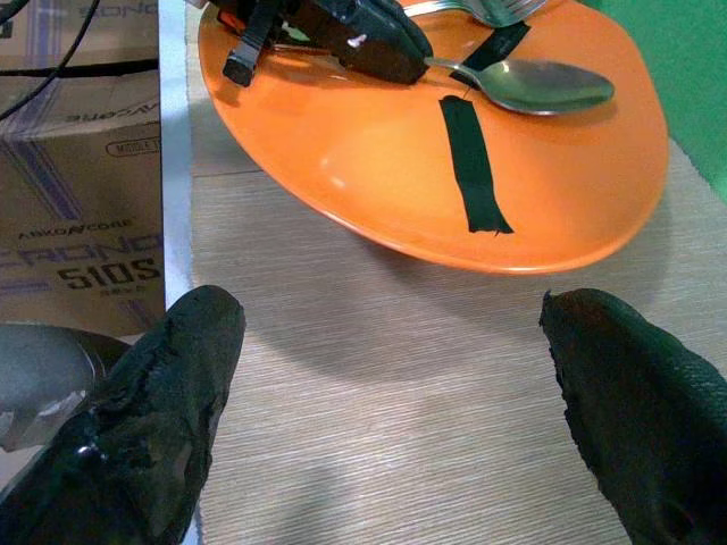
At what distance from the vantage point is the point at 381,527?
172 mm

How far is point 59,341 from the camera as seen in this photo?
365mm

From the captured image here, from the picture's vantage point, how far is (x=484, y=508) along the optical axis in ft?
0.582

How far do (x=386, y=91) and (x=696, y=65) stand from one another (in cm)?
20.6

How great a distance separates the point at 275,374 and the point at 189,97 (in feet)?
0.668

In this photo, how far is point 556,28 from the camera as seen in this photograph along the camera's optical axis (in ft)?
0.863

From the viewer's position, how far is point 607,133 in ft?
0.725

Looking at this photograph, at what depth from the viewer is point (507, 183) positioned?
0.674ft

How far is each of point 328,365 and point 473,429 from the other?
0.220 feet

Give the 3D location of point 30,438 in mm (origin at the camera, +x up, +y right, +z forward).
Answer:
(-124, -241, 332)

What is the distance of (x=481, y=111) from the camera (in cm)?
23.0

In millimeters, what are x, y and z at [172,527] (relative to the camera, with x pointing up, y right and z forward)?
(-37, -27, 65)

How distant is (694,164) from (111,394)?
0.349m

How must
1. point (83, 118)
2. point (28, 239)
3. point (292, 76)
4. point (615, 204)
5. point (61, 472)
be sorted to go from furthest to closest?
point (28, 239) > point (83, 118) > point (292, 76) > point (615, 204) > point (61, 472)

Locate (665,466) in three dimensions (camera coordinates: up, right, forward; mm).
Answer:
(-27, 41, 63)

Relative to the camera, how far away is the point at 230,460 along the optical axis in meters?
0.181

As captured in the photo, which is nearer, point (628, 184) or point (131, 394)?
point (131, 394)

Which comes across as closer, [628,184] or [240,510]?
[240,510]

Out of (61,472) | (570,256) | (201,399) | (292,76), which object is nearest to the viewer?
(61,472)

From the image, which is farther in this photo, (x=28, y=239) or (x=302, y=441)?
(x=28, y=239)

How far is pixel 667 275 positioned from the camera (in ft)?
0.801

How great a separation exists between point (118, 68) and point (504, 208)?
64.3 centimetres

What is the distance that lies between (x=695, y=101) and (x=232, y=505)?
0.344 m
